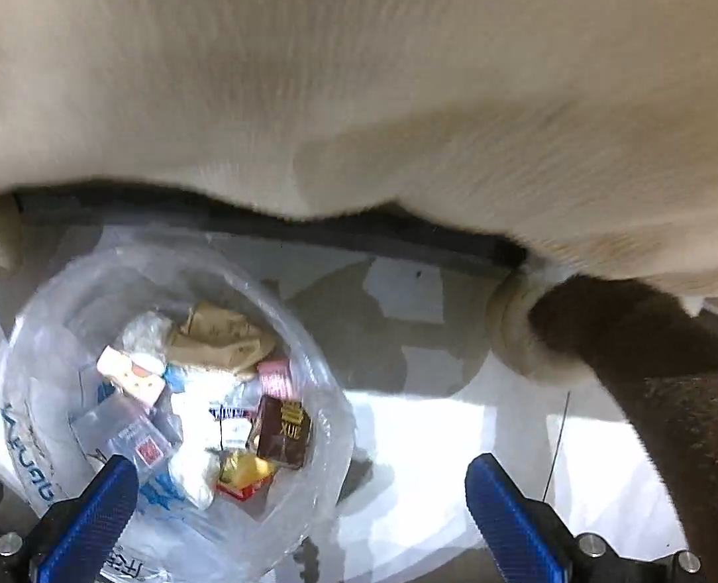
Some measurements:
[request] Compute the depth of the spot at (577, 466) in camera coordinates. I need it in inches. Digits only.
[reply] 15.4
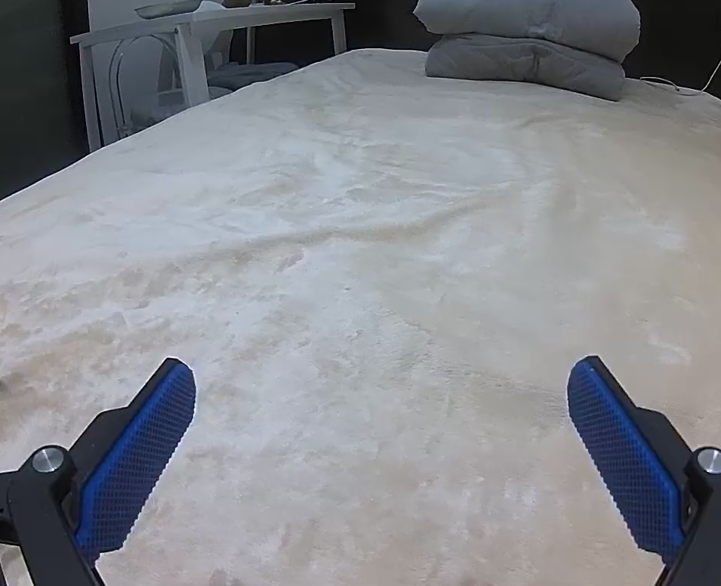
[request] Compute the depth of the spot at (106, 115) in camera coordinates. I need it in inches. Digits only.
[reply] 52.7
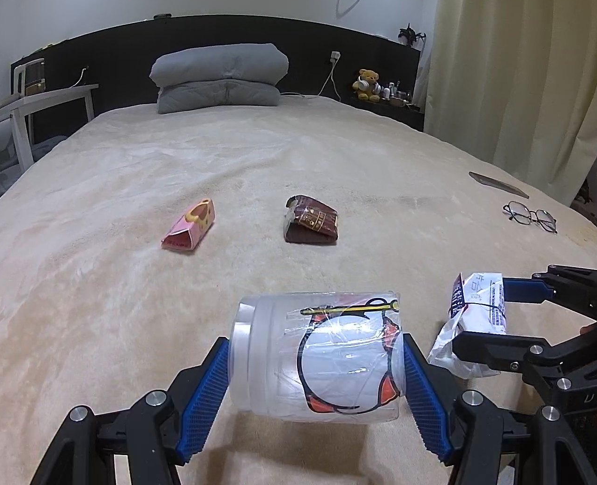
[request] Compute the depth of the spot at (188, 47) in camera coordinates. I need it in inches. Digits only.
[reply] 54.6
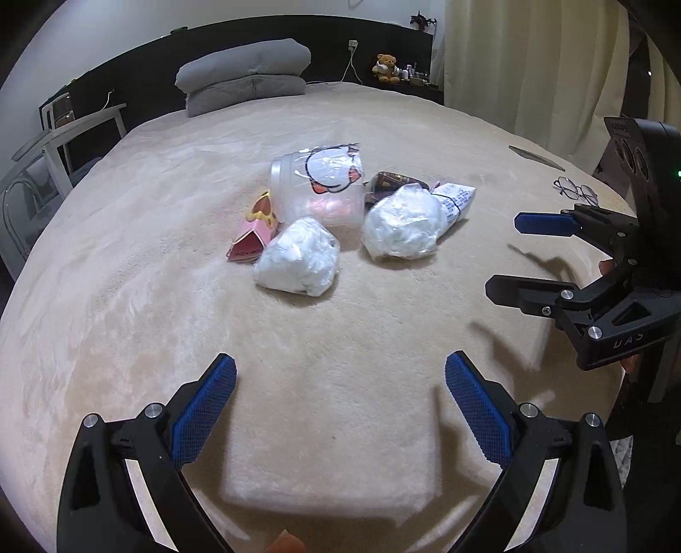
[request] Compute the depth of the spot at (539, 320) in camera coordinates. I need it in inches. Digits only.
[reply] 6.2
